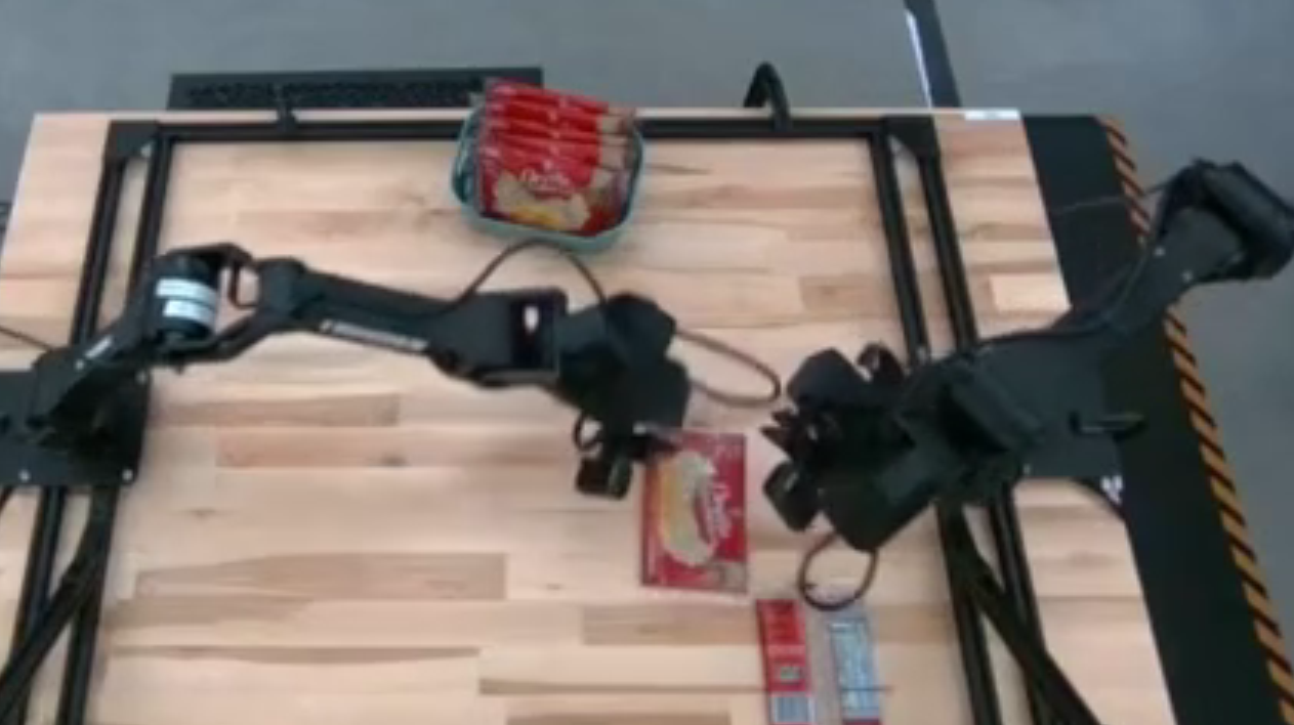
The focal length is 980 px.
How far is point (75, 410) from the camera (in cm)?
88.7
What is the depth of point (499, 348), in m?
0.794
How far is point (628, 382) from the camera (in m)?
0.862
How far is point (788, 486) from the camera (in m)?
0.797
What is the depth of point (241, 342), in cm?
72.6
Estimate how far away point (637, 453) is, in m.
0.895
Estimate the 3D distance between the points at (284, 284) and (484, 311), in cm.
16.8
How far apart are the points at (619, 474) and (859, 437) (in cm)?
20.7
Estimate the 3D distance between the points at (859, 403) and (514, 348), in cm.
28.4
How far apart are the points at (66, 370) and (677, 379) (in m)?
0.547
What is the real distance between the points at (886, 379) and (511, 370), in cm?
33.5
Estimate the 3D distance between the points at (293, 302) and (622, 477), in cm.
34.0
